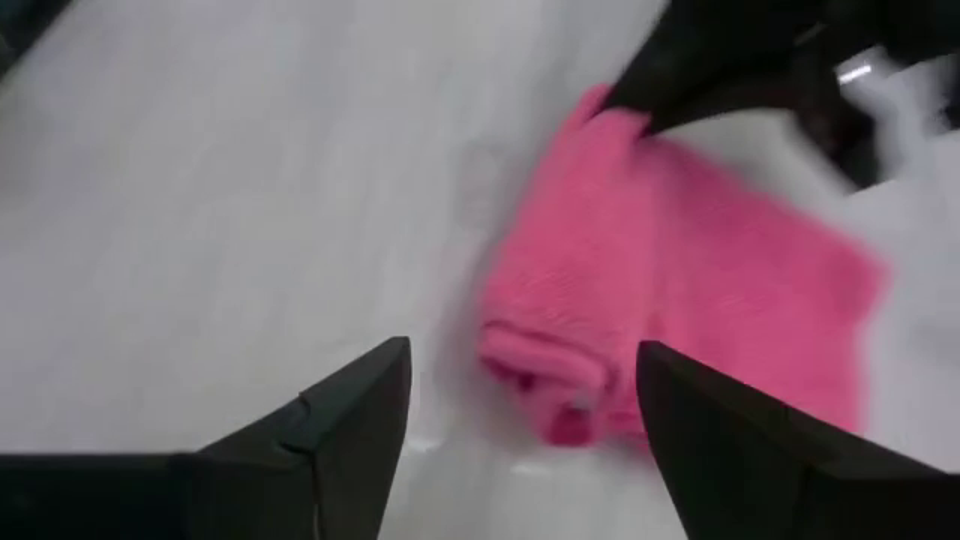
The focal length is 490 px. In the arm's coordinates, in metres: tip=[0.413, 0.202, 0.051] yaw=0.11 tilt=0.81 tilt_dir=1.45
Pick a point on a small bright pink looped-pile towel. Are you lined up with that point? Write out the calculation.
Small bright pink looped-pile towel: at (651, 254)
Where the gripper would land if lowered vertically: (474, 399)
Offset right in the image ≈ 0.069 m
Offset up in the image ≈ 0.058 m
Image right, in the arm's axes = (cos(yaw), sin(yaw)) = (cos(0.11), sin(0.11)) = (0.994, 0.110)
Image up, in the arm's axes = (-sin(yaw), cos(yaw)) = (-0.110, 0.994)
Move = offset right · image right + offset up · image up = 0.069 · (0.994, 0.110) + 0.058 · (-0.110, 0.994) = (0.062, 0.065) m
Goal = tip + move = (0.413, 0.202) + (0.062, 0.065) = (0.475, 0.267) m
Distance to move = √(0.062² + 0.065²) = 0.090 m
Lined up (within 0.02 m)? 0.090 ≥ 0.02, so no
